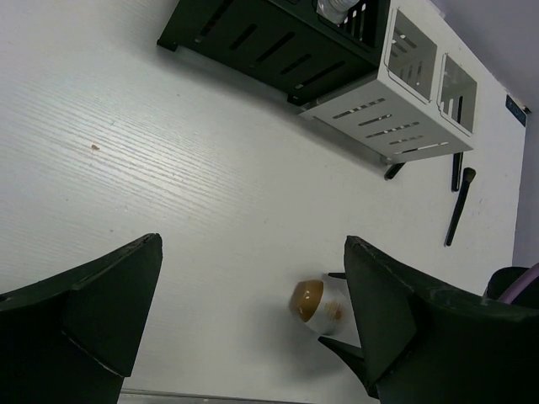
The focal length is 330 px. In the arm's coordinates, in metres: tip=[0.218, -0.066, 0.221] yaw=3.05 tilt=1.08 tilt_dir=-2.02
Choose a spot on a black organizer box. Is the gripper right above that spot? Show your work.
Black organizer box: pixel (280, 42)
Spot straight below the gripper: (140, 237)
Offset right in the image ≈ 0.096 m
Offset up in the image ≈ 0.183 m
Image right, in the arm's axes = (cos(yaw), sin(yaw)) = (cos(3.05), sin(3.05)) = (-0.996, 0.091)
Image up, in the arm's axes = (-sin(yaw), cos(yaw)) = (-0.091, -0.996)
Move = offset right · image right + offset up · image up = 0.096 · (-0.996, 0.091) + 0.183 · (-0.091, -0.996) = (-0.112, -0.174) m
Target = tip + move = (0.218, -0.066) + (-0.112, -0.174) = (0.106, -0.240) m
Distance to move = √((-0.112)² + (-0.174)²) = 0.207 m
Lined up (within 0.02 m)? 0.207 ≥ 0.02, so no
